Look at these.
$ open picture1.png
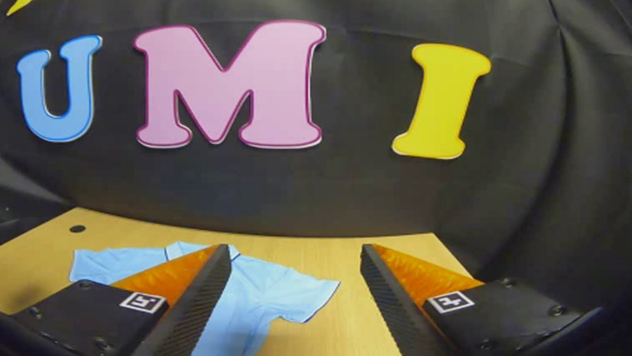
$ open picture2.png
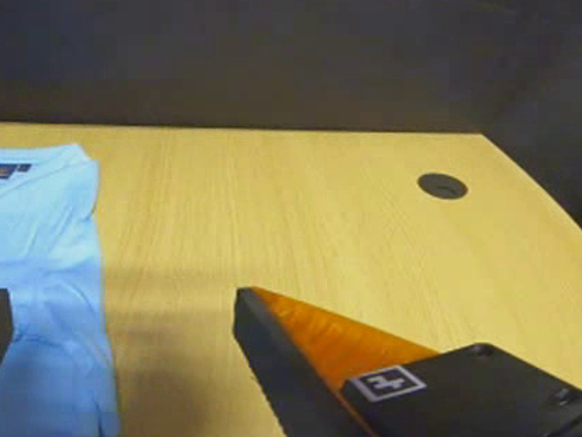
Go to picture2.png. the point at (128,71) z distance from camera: 41 cm
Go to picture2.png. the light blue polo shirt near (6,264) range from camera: 27 cm
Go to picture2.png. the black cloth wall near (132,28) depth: 36 cm
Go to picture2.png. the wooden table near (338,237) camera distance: 39 cm
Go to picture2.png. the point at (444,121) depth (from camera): 56 cm
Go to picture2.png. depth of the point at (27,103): 42 cm
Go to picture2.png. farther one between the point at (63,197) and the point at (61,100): The point at (61,100)
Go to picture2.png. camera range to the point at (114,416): 20 cm
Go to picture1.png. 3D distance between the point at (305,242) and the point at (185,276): 56 cm
